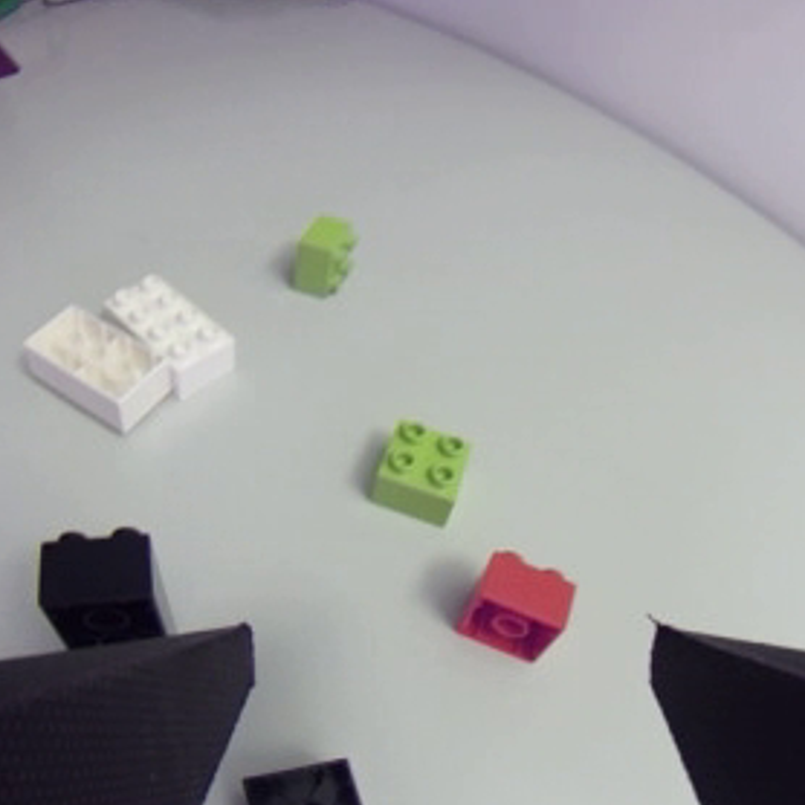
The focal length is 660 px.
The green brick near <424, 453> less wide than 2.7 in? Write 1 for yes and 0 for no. 1
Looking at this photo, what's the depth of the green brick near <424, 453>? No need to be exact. About 26 cm
